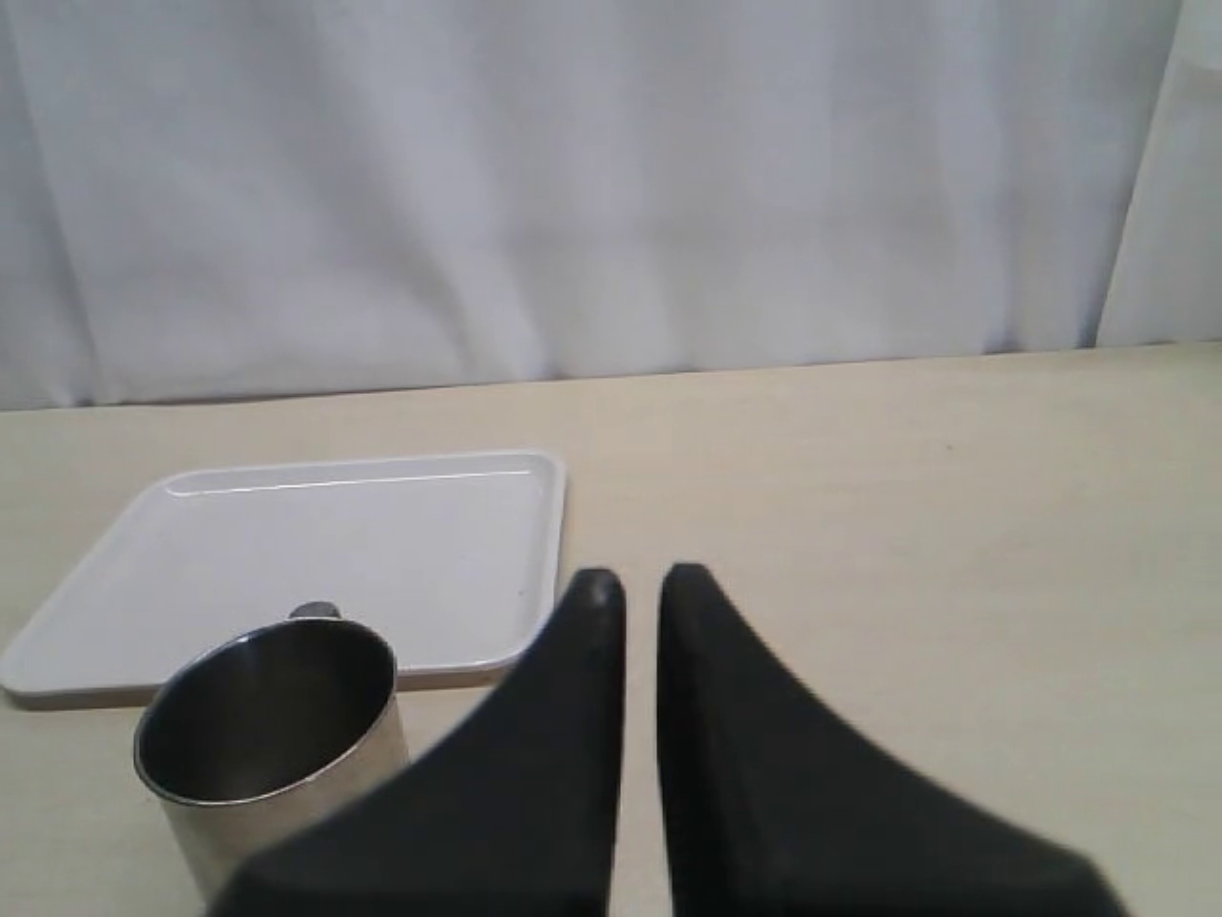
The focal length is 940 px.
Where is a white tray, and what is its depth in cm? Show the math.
Position in the image: (434, 549)
Edges: (54, 593), (557, 560)
Apparent size = sqrt((557 - 54)**2 + (593 - 560)**2) = 504 px
Physical size ~ 27.6 cm
Depth = focal length * physical size / apparent size = 940 * 27.6 / 504 = 51.5 cm
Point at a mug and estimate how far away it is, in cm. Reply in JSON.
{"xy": [277, 726], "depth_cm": 35.8}
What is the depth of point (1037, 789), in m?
0.365
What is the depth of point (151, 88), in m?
0.631
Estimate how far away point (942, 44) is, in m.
0.611
